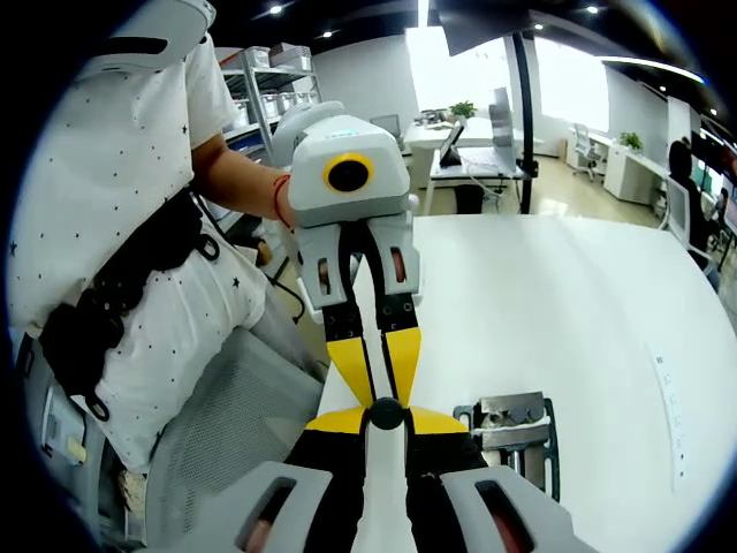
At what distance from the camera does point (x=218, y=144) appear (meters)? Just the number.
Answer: 0.247
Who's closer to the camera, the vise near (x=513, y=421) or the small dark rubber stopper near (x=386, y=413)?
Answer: small dark rubber stopper
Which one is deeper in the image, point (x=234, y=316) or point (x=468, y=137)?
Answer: point (x=468, y=137)
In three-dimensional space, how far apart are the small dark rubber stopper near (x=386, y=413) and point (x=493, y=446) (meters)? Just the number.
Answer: 0.173
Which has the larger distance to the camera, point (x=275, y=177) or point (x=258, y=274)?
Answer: point (x=258, y=274)
